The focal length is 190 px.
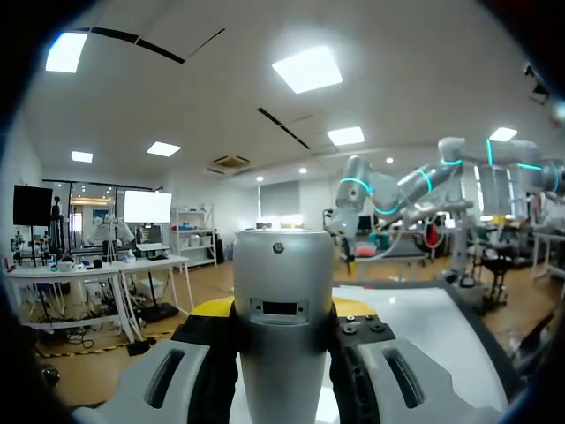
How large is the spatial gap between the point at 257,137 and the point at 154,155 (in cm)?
233.2

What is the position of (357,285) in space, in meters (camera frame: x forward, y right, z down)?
(0.775, 0.325, 0.307)

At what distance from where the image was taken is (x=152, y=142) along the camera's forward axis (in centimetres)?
259.7

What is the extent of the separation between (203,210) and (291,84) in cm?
406.2

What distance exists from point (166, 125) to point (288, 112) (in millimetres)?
1929

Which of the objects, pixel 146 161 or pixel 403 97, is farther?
pixel 146 161

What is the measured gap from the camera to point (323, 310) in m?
0.076

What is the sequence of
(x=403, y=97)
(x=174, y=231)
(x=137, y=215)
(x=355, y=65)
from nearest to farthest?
(x=355, y=65) < (x=137, y=215) < (x=403, y=97) < (x=174, y=231)

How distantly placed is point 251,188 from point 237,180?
0.891 metres

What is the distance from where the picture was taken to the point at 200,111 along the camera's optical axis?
6.943ft

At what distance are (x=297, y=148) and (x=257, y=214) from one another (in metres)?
3.045

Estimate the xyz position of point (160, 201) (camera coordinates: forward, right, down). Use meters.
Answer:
(1.824, -1.482, -0.196)

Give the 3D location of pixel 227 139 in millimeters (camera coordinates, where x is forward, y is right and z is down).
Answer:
(3076, -1086, -1449)

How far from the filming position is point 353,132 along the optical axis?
115.43 inches

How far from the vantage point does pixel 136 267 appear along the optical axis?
121.8cm

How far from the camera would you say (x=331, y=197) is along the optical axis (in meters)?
5.094

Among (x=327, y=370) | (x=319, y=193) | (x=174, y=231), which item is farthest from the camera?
(x=319, y=193)

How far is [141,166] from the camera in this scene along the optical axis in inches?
136.05

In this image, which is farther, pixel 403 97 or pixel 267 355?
pixel 403 97

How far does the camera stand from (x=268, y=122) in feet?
8.721

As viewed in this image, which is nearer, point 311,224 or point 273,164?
point 273,164

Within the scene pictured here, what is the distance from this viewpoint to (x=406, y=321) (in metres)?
0.400

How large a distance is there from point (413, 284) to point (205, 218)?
204.28 inches
